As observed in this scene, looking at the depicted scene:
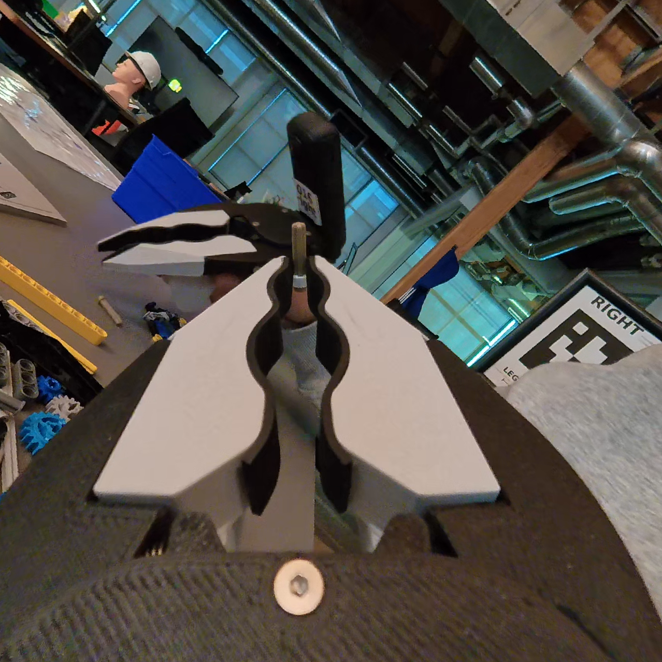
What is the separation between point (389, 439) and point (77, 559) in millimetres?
50

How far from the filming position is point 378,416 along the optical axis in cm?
7.9

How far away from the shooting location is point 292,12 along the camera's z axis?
15.239ft

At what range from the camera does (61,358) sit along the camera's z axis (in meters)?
0.196

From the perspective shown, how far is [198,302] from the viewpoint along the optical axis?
31.1 centimetres

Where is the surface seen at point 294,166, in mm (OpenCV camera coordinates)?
(-29, -130, 315)

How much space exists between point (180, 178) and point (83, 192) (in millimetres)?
117

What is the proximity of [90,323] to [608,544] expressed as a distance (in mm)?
256

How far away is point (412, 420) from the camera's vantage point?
7.9 cm

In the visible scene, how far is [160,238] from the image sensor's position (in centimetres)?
29.4

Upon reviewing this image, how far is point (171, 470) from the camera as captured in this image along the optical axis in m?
0.068

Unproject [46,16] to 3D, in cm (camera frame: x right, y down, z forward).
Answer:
(-302.9, -336.1, 401.8)

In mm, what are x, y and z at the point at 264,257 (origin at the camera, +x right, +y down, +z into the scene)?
(-48, -54, 292)

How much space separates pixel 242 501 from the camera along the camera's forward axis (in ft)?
0.238

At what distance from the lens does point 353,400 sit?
0.270 feet
